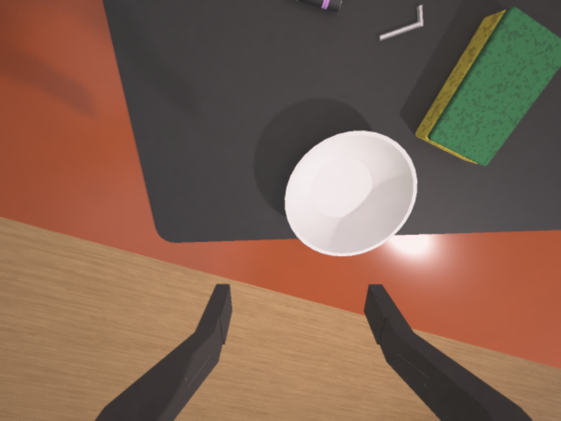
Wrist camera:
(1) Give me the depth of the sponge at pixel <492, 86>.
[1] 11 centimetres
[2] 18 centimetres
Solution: [2]
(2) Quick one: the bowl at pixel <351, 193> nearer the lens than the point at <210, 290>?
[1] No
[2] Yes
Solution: [2]
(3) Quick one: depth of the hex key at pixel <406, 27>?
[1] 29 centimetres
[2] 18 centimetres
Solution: [2]
